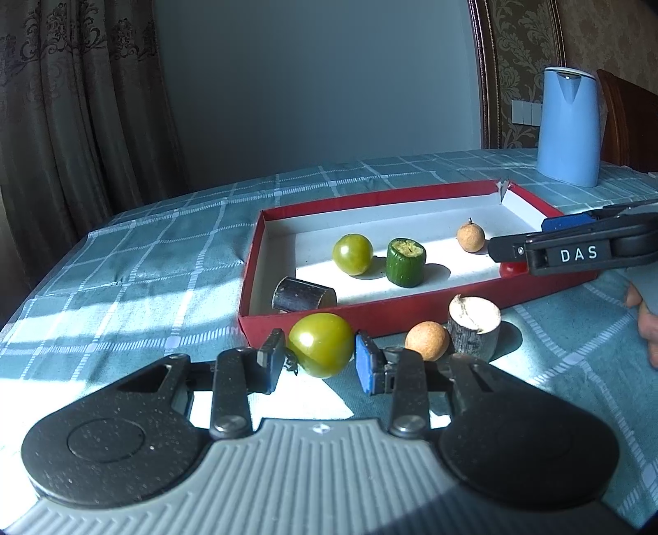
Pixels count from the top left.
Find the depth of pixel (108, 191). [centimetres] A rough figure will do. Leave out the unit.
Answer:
80
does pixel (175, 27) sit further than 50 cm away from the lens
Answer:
yes
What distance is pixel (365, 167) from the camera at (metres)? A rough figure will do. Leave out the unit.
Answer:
0.58
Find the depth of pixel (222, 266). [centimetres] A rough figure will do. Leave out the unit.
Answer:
31
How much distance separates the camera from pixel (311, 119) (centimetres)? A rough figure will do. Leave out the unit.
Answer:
107
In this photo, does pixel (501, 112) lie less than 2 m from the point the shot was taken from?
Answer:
yes
